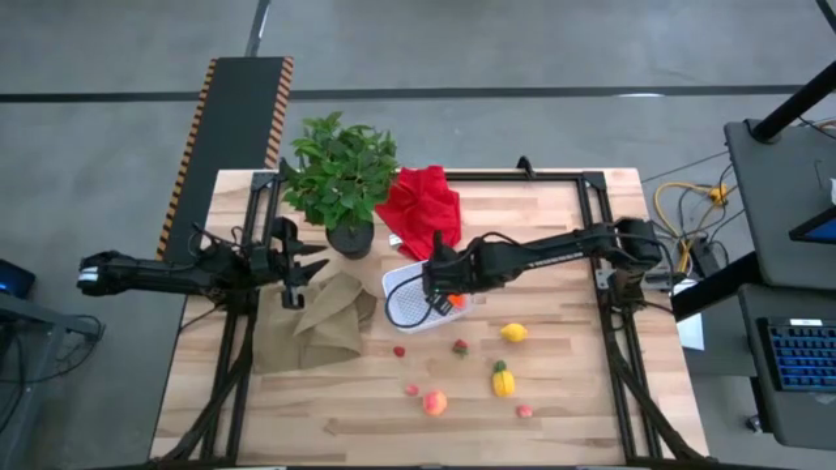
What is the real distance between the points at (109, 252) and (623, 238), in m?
0.982
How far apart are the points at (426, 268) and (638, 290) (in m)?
0.459
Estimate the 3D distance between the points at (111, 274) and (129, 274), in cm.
3.1
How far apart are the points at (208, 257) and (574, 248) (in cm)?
65.5
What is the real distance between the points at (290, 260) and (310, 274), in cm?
4.9
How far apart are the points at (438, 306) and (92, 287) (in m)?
0.686
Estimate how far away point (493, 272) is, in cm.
71.4
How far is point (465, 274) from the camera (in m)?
0.754
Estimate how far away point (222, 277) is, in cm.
78.6
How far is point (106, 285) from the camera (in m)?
0.822
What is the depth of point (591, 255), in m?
0.684
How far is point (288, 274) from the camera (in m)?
0.809
